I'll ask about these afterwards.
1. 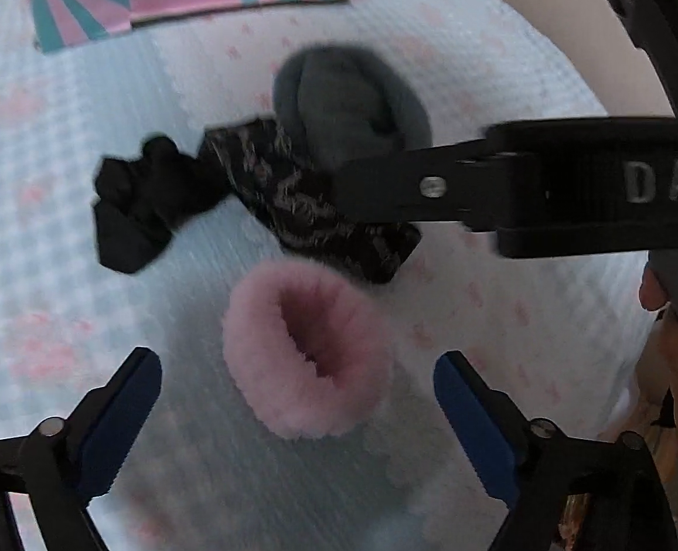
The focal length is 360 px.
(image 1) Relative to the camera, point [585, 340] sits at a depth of 9 inches.
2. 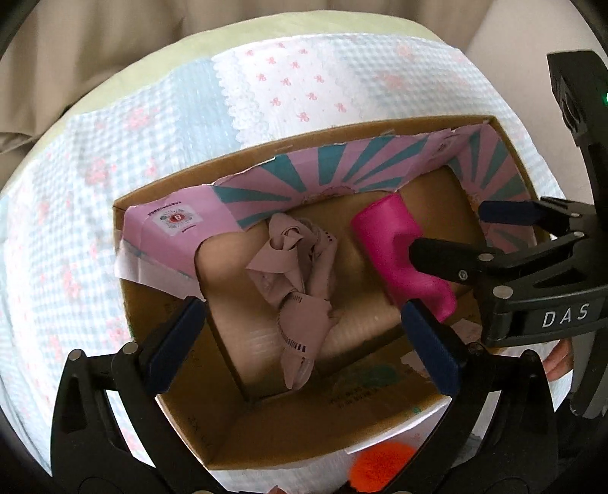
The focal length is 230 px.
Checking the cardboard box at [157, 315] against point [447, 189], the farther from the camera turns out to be point [447, 189].
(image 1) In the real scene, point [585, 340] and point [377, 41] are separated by 12 inches, point to point.
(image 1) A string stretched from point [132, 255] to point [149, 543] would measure 5 inches.
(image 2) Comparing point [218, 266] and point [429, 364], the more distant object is point [218, 266].
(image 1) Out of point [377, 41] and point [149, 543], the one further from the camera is point [377, 41].
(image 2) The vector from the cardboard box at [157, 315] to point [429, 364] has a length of 6 inches.
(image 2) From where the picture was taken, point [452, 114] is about 10 inches away.
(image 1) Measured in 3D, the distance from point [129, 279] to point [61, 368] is 2 inches.
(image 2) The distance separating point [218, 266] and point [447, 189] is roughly 9 inches.
